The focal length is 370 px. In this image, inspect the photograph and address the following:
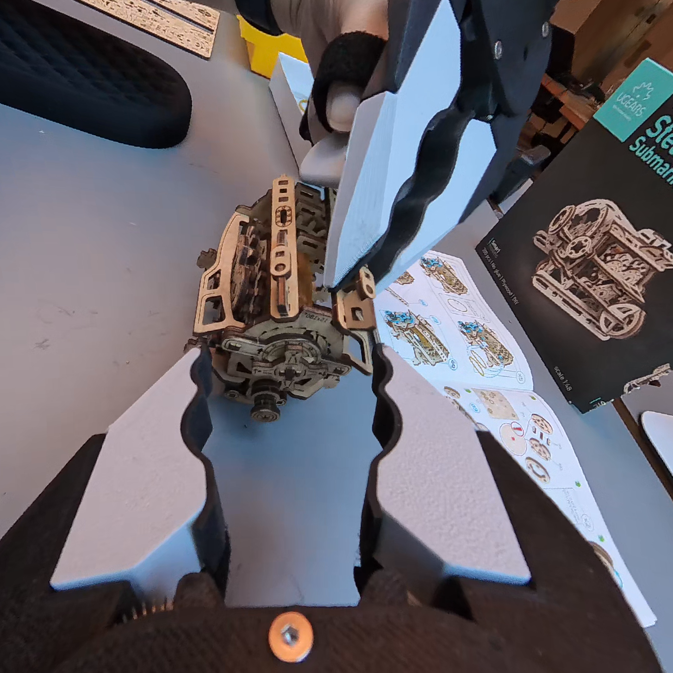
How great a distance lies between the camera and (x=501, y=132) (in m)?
0.187

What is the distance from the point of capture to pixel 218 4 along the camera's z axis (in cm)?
23.2

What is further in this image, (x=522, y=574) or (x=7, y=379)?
(x=7, y=379)

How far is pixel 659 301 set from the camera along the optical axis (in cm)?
28.1

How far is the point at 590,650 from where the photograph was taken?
0.052 meters

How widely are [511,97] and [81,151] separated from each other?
24.7 centimetres

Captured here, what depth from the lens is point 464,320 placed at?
0.314 metres

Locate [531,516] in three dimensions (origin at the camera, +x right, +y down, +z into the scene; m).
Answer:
(0.036, 0.035, 0.071)

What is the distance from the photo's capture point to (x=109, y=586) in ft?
0.171

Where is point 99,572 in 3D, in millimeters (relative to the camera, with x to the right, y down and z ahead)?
(-39, 39, 53)

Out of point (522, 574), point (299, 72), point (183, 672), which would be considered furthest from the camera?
point (299, 72)

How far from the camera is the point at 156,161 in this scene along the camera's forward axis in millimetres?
271

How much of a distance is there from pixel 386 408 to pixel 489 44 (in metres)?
0.149

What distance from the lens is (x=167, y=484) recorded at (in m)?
0.070

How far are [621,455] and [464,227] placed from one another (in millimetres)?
269

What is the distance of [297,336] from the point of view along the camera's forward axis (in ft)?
0.434

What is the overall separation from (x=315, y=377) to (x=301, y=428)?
0.160 ft

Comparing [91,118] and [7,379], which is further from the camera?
[91,118]

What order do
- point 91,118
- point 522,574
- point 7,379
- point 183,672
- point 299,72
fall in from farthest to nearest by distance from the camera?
point 299,72
point 91,118
point 7,379
point 522,574
point 183,672

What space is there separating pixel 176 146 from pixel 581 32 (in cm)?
740.5

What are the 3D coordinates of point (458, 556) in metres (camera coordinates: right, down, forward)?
(0.020, 0.038, 0.062)

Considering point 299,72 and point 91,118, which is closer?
point 91,118
